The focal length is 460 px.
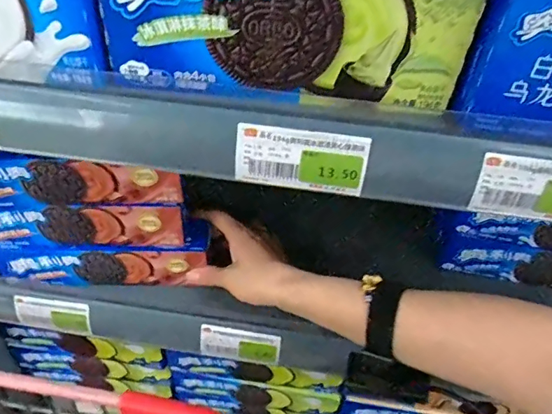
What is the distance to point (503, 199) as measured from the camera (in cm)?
29.5

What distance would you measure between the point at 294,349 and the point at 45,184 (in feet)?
0.91

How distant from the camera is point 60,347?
21.99 inches

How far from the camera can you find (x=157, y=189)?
0.41 meters

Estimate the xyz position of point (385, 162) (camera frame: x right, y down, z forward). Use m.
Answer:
(0.069, -0.028, 0.298)

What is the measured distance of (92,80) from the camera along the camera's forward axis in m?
0.29

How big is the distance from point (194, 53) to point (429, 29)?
0.447 ft

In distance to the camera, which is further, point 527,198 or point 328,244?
point 328,244

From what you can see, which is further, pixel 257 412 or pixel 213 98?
pixel 257 412

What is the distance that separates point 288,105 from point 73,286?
1.024 ft

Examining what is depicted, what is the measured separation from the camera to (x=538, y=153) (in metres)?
0.28

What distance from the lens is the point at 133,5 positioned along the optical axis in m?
0.26

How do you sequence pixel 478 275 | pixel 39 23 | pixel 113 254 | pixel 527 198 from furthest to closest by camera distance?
pixel 478 275 > pixel 113 254 > pixel 527 198 > pixel 39 23

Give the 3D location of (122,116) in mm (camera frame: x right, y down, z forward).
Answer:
(-102, -60, 304)

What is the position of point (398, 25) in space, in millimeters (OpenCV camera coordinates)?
(68, -101, 259)

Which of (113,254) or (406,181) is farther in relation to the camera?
(113,254)

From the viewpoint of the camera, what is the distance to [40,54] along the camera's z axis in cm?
27.9

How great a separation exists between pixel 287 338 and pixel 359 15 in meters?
0.31

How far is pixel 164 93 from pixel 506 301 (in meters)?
0.28

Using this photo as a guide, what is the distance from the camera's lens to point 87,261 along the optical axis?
0.45 meters

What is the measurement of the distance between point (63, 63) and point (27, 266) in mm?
251

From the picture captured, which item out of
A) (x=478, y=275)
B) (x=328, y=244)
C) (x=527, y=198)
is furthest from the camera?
(x=328, y=244)

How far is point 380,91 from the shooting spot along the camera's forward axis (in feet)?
0.94
